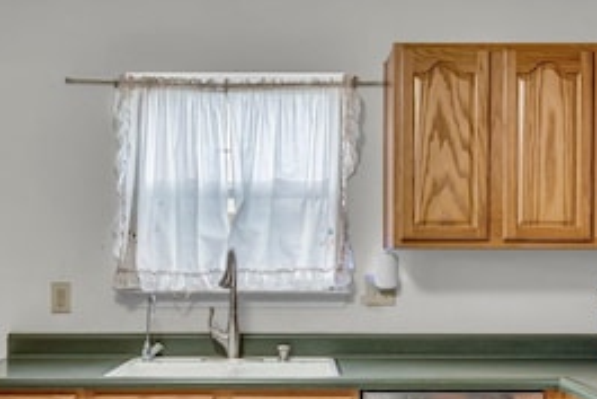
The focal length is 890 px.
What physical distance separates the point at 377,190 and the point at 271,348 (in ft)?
2.34

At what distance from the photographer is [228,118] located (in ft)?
10.9

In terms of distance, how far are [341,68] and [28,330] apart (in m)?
1.53

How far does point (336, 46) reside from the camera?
3.38m

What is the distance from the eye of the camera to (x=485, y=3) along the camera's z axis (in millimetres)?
3393

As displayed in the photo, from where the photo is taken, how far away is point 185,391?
2699 millimetres

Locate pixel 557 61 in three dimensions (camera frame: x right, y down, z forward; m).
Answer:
(0.87, -0.46, 3.02)

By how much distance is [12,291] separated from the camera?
3305 millimetres

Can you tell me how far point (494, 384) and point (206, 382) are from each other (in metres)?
0.88

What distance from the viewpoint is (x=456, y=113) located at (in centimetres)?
300

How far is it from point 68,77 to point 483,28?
5.14 ft

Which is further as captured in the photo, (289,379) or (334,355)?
(334,355)

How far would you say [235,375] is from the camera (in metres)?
2.78

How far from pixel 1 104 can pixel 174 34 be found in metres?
0.70

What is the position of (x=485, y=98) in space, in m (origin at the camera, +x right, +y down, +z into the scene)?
(0.63, -0.34, 3.00)

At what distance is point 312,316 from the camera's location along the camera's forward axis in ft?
10.9

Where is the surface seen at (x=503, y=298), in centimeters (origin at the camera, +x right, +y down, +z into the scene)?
(77, 37, 331)

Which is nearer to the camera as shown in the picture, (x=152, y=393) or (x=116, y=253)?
(x=152, y=393)

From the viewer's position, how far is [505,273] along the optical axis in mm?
3319

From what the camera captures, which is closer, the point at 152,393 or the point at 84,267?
the point at 152,393

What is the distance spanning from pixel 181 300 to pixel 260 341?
332 mm
